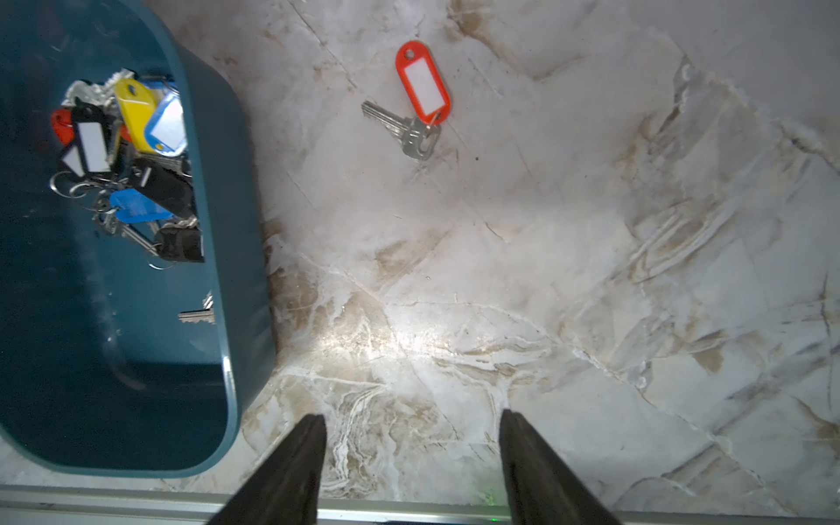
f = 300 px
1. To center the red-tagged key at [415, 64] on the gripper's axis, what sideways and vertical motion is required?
left: 1 mm, up: 108 mm
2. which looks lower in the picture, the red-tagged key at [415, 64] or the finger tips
the finger tips
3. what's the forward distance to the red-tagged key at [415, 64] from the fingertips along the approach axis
152 mm
